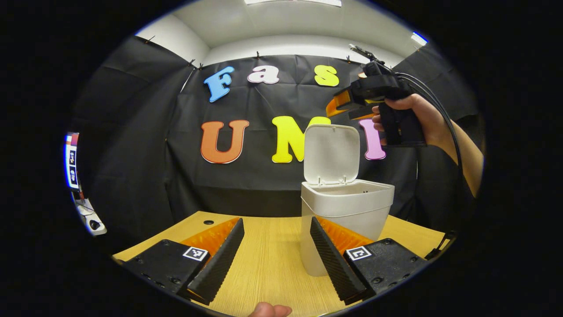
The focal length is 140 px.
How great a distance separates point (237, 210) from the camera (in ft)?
2.28

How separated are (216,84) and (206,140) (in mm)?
478

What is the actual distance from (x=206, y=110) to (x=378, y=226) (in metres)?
1.02

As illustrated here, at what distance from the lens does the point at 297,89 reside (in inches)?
31.33

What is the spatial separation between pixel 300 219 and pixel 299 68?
111.9 cm

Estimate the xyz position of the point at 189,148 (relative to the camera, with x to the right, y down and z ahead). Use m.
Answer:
(-0.541, -0.084, 0.716)

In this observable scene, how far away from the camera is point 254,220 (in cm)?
63.4

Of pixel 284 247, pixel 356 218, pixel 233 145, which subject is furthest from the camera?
pixel 233 145

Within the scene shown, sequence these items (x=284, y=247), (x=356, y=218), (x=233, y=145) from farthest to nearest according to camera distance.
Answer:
1. (x=233, y=145)
2. (x=284, y=247)
3. (x=356, y=218)

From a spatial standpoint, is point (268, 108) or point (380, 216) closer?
point (380, 216)

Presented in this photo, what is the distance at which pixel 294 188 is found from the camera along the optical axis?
72.9cm

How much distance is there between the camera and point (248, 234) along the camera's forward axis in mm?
492

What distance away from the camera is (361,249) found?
0.07m

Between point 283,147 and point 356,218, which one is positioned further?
point 283,147

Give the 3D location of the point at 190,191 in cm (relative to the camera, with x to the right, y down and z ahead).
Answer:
(-53.2, 20.5, 69.7)

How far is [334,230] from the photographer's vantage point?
0.11 meters

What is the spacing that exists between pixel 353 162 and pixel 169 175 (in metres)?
0.95

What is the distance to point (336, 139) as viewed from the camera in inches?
15.45

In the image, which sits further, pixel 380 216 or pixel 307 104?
pixel 307 104

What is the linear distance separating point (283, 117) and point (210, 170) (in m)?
0.54

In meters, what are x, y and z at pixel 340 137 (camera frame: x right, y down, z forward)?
(0.185, -0.080, 0.391)

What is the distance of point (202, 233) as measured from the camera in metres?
0.10

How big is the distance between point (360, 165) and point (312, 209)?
686 millimetres
